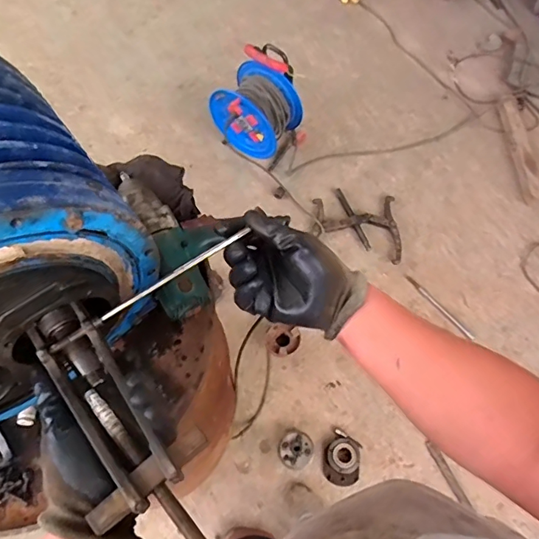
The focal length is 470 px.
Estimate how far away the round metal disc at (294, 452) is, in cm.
143.9
